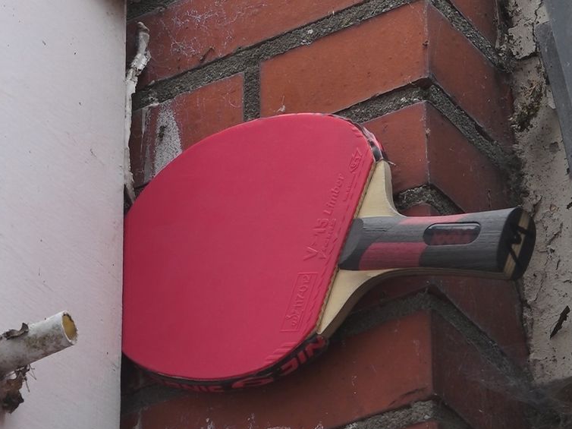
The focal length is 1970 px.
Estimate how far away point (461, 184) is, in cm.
115.3
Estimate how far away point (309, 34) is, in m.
1.20
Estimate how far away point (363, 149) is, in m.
1.12
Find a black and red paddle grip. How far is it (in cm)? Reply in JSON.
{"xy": [443, 243], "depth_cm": 105.0}
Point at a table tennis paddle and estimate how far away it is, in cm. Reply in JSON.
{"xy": [280, 248], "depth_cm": 112.3}
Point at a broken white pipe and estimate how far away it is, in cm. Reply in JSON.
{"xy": [29, 344], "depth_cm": 104.9}
